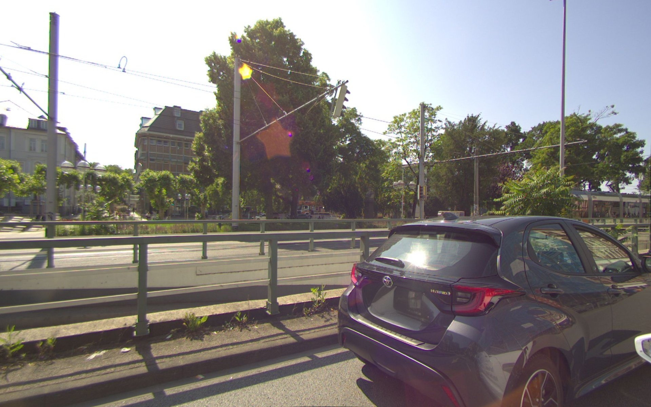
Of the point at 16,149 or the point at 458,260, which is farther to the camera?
the point at 16,149

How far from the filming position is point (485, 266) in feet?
11.8

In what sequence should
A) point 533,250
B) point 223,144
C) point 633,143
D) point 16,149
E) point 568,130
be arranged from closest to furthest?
point 533,250 → point 223,144 → point 568,130 → point 633,143 → point 16,149

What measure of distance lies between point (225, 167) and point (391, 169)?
34.5 m

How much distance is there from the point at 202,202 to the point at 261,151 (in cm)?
3265

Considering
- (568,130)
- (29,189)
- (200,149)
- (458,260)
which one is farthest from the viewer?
(568,130)

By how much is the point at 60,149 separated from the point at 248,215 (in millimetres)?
33702

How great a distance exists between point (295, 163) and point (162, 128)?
5386 centimetres

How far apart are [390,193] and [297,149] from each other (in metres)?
34.3

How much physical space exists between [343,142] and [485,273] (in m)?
40.5

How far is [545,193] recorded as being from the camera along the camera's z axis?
28.7 ft

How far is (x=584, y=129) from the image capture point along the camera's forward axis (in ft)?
162

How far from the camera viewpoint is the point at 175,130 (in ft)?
222

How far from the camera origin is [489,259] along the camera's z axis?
3.98 metres

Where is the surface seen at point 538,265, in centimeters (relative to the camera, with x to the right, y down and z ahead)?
(153, 41, 242)

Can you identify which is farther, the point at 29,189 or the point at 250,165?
the point at 29,189

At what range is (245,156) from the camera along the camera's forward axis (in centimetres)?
2266

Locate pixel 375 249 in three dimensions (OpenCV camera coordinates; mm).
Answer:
(337, 298, 2374)

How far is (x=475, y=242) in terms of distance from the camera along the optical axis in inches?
86.3

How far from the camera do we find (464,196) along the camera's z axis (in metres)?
37.9

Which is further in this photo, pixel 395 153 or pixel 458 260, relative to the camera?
pixel 395 153

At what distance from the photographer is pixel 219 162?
2275 cm

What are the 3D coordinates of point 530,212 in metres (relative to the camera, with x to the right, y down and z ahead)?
(5.31, 0.16, 8.75)
